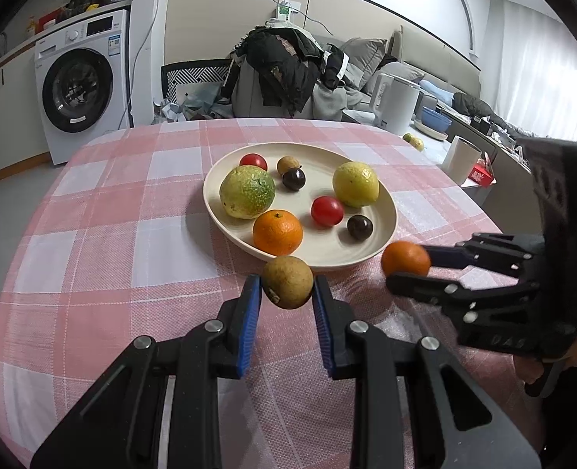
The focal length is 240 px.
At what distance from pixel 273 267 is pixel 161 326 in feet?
0.31

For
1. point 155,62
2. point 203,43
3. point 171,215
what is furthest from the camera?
point 203,43

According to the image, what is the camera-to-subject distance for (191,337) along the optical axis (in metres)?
0.07

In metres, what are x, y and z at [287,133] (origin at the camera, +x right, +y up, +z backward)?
(-0.001, 0.176, -0.390)

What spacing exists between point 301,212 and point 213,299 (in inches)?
4.86

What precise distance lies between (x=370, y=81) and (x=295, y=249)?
1.56 metres

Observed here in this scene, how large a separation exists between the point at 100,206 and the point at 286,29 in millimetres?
1130

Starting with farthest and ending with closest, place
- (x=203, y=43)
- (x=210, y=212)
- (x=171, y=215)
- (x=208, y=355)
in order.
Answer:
(x=203, y=43) → (x=171, y=215) → (x=210, y=212) → (x=208, y=355)

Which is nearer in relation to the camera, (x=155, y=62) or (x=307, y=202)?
(x=307, y=202)

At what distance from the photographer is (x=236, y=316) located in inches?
3.44

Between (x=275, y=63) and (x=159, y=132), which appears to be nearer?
(x=159, y=132)

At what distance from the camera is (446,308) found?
0.377ft

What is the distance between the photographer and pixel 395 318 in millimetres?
171

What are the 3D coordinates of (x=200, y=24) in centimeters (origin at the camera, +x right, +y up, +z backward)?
(-60.4, 140.9, -105.9)

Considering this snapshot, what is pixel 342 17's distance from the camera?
48.55 inches

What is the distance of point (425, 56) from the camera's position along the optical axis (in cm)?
150.4

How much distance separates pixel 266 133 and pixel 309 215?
0.21 meters

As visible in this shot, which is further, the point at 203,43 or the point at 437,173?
the point at 203,43

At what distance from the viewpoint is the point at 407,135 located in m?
0.69

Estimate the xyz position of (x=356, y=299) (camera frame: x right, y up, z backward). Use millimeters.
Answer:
(54, -52, -180)

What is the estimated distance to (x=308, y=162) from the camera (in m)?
0.30

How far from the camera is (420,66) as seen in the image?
156.8cm

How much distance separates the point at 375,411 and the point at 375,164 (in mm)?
367
